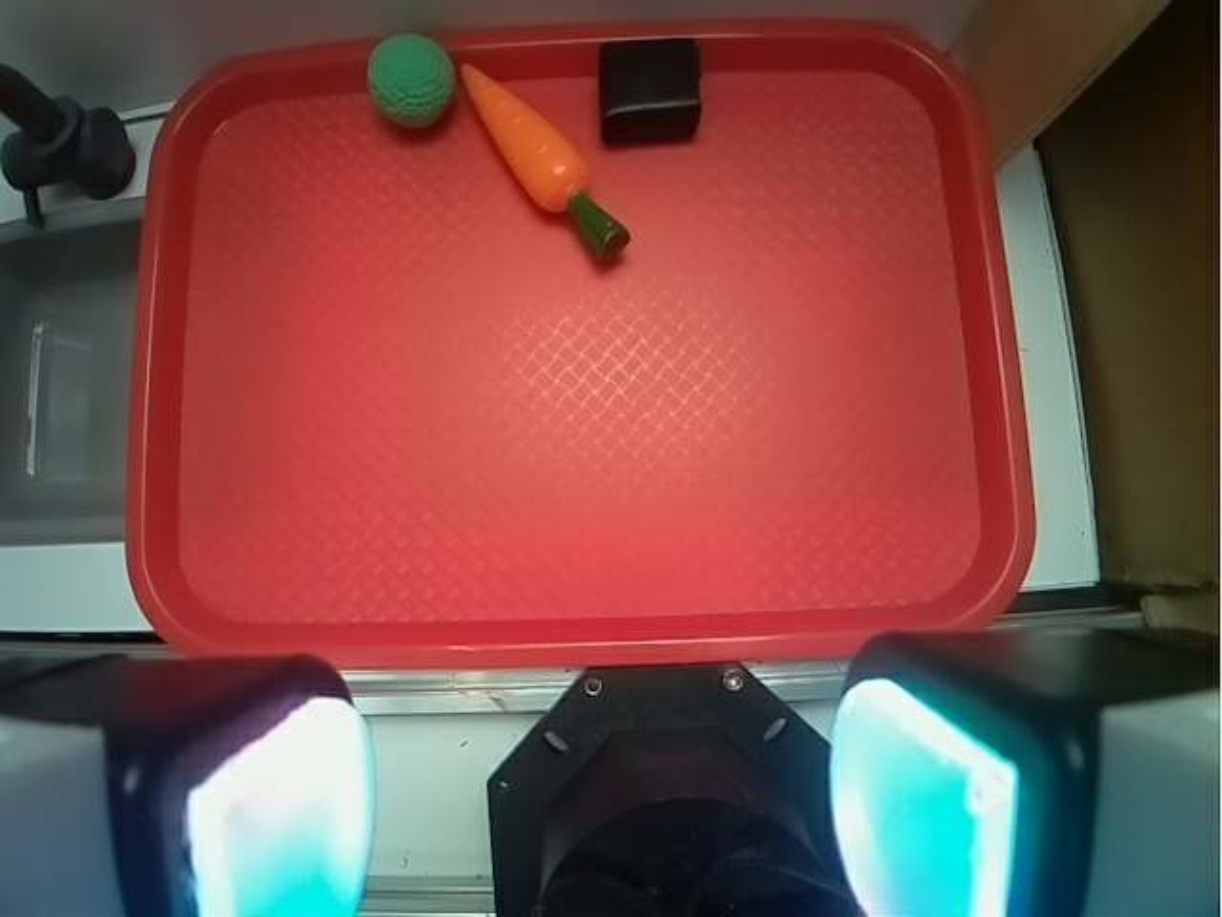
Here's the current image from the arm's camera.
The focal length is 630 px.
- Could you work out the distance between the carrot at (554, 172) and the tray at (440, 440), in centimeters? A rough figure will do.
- Approximately 14 cm.
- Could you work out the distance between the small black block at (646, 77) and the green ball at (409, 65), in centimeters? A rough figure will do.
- Approximately 12 cm.
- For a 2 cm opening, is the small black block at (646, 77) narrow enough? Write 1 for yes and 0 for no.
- 0
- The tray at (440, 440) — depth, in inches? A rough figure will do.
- Somewhere near 12 in.
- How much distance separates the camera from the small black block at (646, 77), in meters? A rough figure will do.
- The depth is 0.30 m.
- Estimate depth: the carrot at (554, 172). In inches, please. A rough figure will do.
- About 12 in from the camera.
